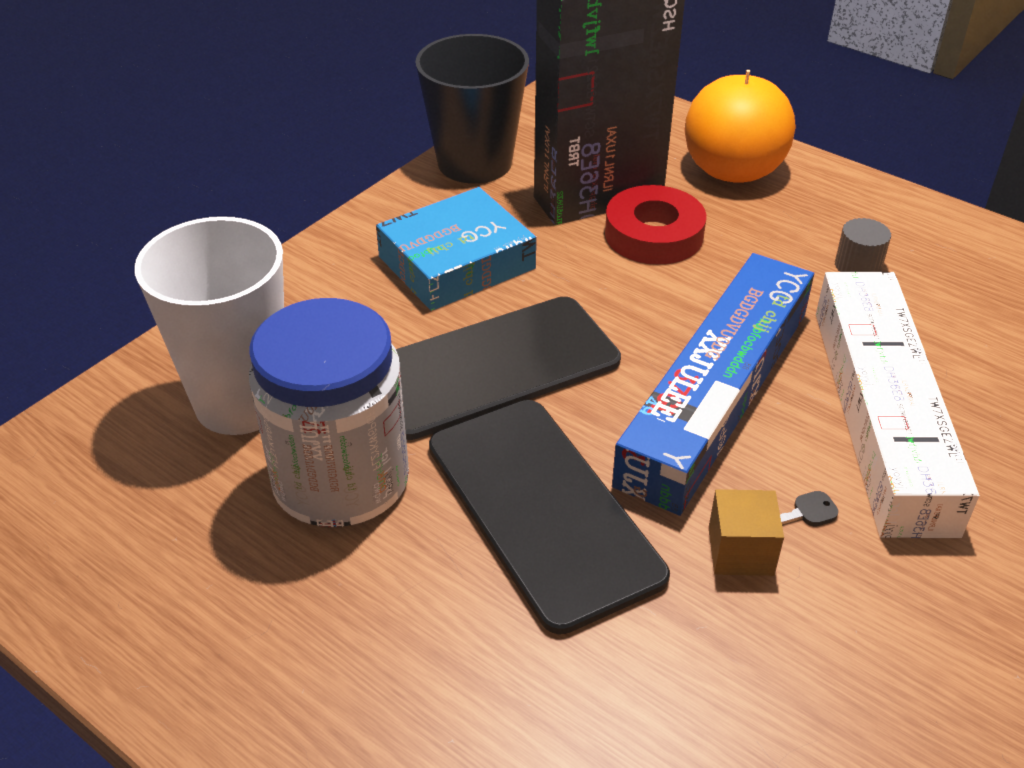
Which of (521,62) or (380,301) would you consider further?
(521,62)

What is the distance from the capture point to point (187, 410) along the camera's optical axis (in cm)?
70.5

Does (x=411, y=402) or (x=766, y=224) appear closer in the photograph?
(x=411, y=402)

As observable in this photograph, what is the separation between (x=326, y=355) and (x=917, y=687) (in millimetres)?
334

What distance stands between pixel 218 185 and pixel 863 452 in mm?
1933

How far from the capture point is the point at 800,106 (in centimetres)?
259.6

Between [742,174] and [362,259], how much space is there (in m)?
0.287

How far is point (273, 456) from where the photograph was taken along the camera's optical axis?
0.610 meters

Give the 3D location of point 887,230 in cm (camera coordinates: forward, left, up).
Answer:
(79.2, -25.7, 10.5)

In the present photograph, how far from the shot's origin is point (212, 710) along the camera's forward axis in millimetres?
556

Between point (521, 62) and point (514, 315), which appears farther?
point (521, 62)

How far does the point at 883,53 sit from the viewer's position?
2744mm

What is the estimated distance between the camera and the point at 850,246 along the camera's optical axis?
2.583ft

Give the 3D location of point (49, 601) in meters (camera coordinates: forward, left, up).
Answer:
(0.602, 0.241, -0.113)

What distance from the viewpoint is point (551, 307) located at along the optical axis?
0.764 m

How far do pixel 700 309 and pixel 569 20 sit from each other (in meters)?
0.206

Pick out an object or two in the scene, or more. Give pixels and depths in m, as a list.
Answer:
- cap [862,246]: 0.781 m

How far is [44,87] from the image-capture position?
2.657 metres
